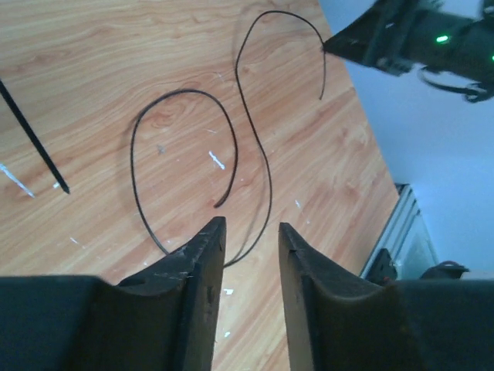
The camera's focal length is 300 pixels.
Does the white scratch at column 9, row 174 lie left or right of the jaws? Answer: I'm going with left.
